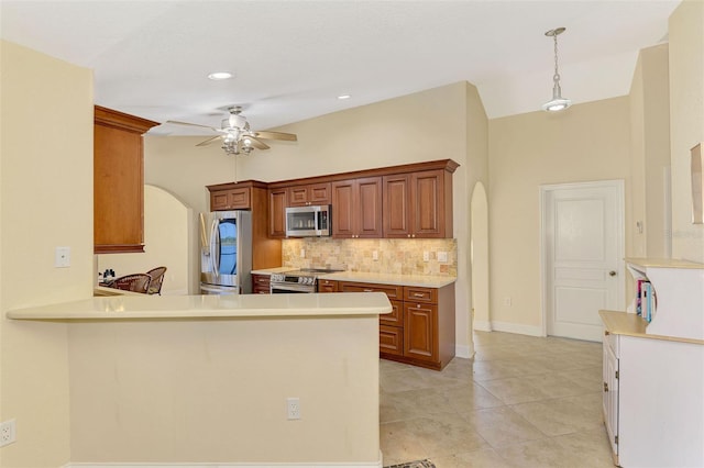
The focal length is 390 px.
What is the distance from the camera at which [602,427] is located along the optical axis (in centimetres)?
284

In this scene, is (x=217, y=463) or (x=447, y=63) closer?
(x=217, y=463)

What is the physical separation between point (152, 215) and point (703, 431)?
717cm

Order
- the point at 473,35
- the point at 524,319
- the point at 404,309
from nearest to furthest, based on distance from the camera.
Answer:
the point at 473,35 → the point at 404,309 → the point at 524,319

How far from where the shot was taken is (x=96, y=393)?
2.35 metres

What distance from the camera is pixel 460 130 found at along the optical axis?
4484 mm

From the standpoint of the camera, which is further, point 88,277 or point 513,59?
point 513,59

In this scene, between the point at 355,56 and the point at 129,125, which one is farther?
the point at 355,56

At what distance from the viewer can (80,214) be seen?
2.42 m

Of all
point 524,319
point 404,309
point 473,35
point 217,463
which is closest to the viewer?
point 217,463

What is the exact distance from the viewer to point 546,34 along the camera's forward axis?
3393mm

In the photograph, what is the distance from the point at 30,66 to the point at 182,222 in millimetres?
4747

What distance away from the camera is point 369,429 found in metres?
2.27

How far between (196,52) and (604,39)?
146 inches

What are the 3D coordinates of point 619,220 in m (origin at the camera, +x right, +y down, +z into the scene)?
(3.28, -0.17, 4.77)

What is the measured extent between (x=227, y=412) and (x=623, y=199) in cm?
491

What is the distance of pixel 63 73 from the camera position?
233 cm

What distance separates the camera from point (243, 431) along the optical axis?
229cm

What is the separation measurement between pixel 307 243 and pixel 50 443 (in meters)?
3.87

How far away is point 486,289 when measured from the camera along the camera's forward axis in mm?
5648

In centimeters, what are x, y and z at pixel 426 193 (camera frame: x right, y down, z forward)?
(84, -45, 439)

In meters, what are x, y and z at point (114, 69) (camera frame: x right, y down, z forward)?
(-2.22, -1.54, 3.66)

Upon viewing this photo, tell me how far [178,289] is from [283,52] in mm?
5042
